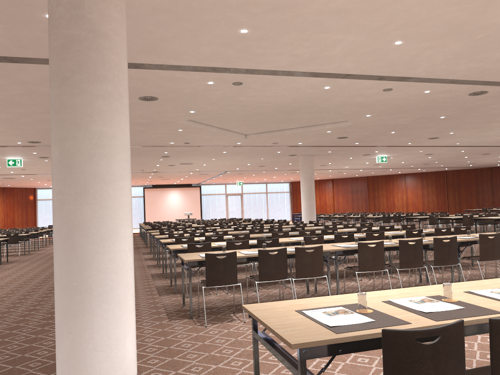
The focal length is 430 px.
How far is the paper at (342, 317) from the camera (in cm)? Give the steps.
Edges: (301, 311), (374, 320)
Physical span ≈ 43.9 cm
Span in pixels = √((374 - 301)² + (320 - 311)²) = 74 px
Distance from the camera = focal length × physical span / span in pixels = 430 × 43.9 / 74 = 255.1 cm
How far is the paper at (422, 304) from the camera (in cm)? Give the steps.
Edges: (389, 299), (464, 308)
Physical span ≈ 48.7 cm
Span in pixels = √((464 - 389)² + (308 - 299)²) = 76 px
Distance from the camera = focal length × physical span / span in pixels = 430 × 48.7 / 76 = 275.5 cm
